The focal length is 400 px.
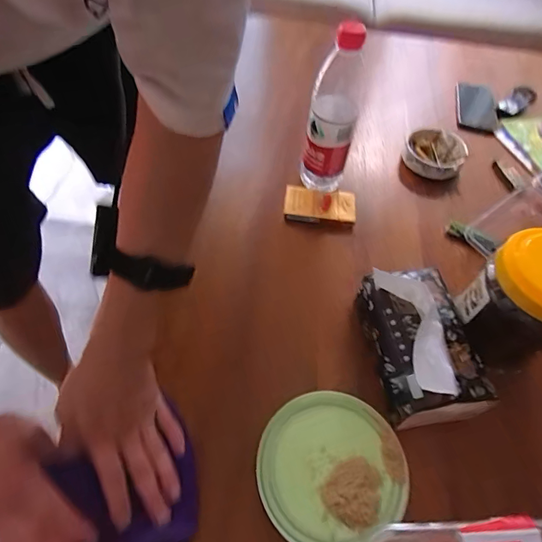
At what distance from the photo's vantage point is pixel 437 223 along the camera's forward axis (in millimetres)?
558

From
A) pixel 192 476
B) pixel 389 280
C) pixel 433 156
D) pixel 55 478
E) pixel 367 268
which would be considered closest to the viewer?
pixel 55 478

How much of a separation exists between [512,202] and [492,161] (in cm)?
9.3

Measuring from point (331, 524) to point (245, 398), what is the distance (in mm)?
138

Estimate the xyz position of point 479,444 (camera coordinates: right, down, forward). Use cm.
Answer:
(20.6, 17.1, 39.1)

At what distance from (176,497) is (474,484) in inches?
10.90

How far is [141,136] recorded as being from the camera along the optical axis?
310 millimetres

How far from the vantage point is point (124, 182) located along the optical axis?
0.321 meters

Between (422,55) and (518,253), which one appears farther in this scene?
(422,55)

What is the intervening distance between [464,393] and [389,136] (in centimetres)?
46.3

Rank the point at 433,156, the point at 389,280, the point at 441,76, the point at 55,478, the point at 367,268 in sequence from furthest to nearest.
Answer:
the point at 441,76 > the point at 433,156 > the point at 367,268 > the point at 389,280 > the point at 55,478

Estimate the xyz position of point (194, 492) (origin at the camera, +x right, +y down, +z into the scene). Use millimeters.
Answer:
(-69, 201, 364)

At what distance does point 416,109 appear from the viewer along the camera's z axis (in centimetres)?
72.3

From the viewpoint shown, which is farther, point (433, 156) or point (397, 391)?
point (433, 156)

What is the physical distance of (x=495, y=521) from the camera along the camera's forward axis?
29.1cm

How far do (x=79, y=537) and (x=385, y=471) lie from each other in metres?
0.268

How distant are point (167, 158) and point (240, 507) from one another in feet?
1.023

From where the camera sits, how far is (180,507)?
352mm

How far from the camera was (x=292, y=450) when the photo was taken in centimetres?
38.7

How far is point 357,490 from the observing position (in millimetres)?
365

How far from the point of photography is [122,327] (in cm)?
35.3

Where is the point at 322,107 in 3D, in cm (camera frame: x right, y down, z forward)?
(6.5, -20.7, 50.4)

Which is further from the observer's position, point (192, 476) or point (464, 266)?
point (464, 266)
